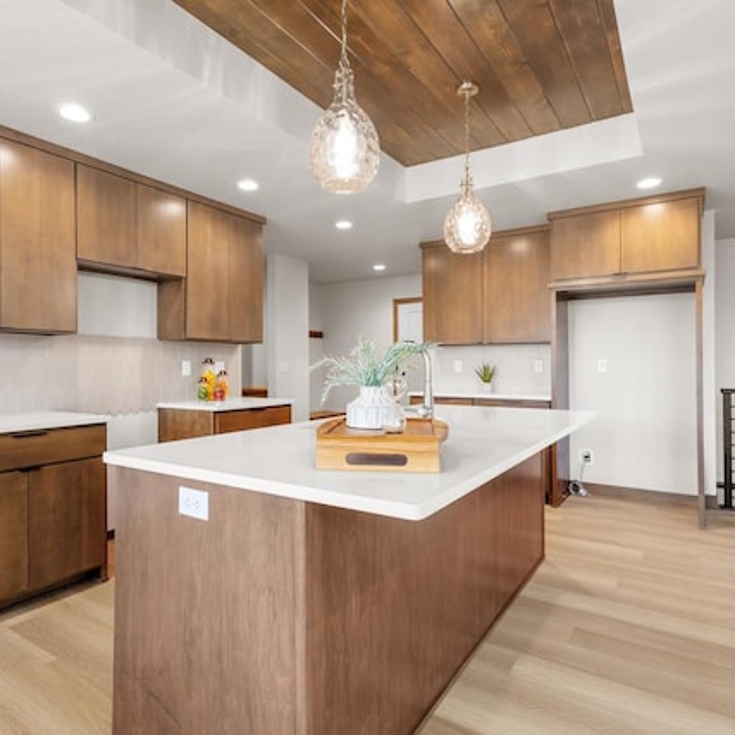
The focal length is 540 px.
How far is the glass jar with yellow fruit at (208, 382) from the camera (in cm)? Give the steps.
Edge pixels: (209, 358), (205, 400)
Physical size ≈ 32.6 cm
Apparent size = sqrt((209 - 205)^2 + (400 - 358)^2) = 42 px
Distance = focal length * physical size / apparent size = 540 * 32.6 / 42 = 419.1 cm
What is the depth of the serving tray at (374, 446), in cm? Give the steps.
Edge pixels: (315, 438), (447, 438)
Physical size ≈ 32.4 cm
Apparent size = 447 - 315 = 132 px
Distance = focal length * physical size / apparent size = 540 * 32.4 / 132 = 132.5 cm
